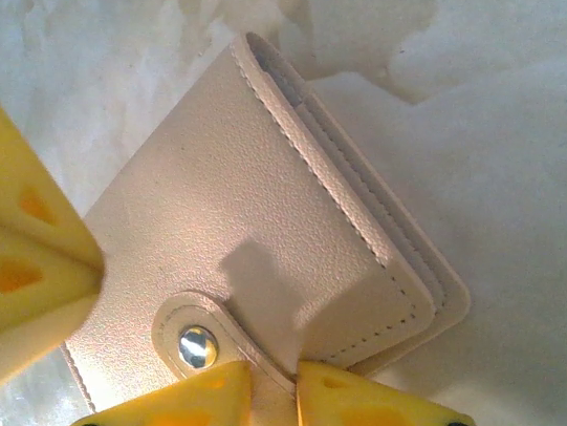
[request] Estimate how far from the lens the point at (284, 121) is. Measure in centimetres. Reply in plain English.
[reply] The point at (284, 121) sits about 8.4 cm away.
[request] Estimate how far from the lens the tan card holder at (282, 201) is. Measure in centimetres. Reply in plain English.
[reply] The tan card holder at (282, 201) sits about 8.5 cm away.
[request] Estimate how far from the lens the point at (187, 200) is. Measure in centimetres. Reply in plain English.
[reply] The point at (187, 200) sits about 9.6 cm away.
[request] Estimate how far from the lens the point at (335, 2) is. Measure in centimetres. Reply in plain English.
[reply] The point at (335, 2) sits about 9.6 cm away.
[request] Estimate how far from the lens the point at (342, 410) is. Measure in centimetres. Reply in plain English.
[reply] The point at (342, 410) sits about 6.8 cm away.
